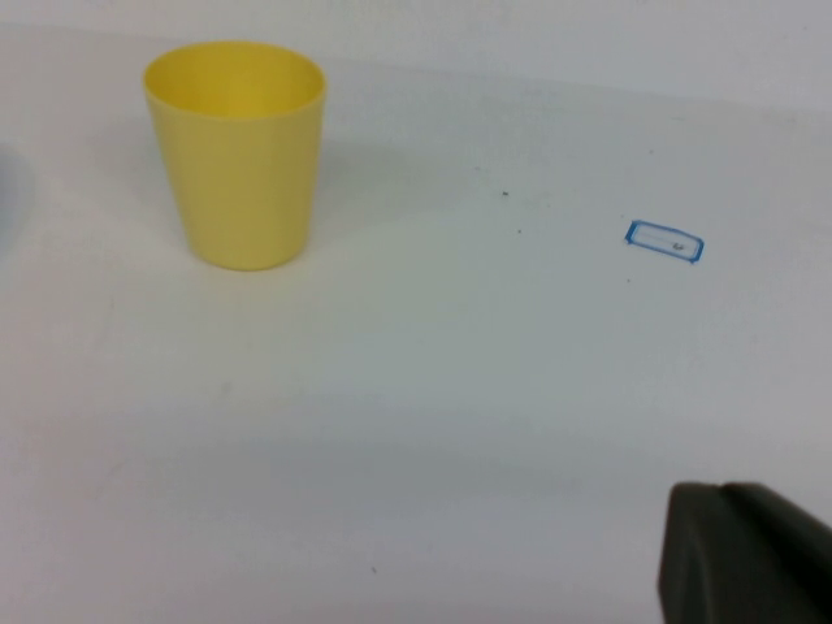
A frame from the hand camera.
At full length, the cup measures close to eleven centimetres.
